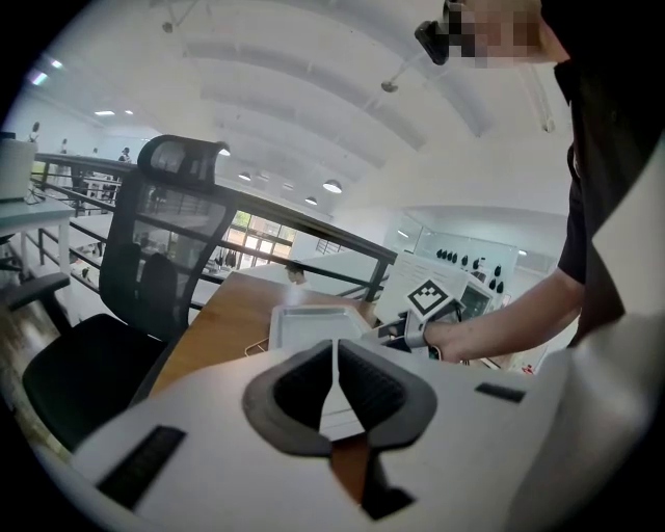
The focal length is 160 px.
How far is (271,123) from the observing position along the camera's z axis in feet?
10.70

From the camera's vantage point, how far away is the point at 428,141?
102.87 inches

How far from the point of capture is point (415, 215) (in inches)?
152.66

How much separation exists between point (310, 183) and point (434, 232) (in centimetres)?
471.6

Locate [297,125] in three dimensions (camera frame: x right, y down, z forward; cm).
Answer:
(-93.5, -364.0, 325.1)

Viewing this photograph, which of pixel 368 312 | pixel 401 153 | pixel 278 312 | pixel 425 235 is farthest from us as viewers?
pixel 425 235

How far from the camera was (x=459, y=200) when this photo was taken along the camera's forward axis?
193.5 cm

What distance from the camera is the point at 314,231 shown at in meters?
0.71

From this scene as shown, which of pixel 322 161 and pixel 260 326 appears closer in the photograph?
pixel 260 326

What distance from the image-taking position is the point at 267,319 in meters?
0.35

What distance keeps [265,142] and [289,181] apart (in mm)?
1654

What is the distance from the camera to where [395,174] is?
11.685 ft

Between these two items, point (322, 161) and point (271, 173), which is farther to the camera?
point (271, 173)

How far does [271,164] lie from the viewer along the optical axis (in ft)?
16.04

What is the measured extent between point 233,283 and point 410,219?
15.879 ft

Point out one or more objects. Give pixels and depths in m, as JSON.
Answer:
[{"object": "tray", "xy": [313, 325], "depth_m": 0.370}]

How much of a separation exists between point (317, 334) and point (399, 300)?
0.940 ft

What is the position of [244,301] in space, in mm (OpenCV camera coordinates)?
(-233, 99, 374)
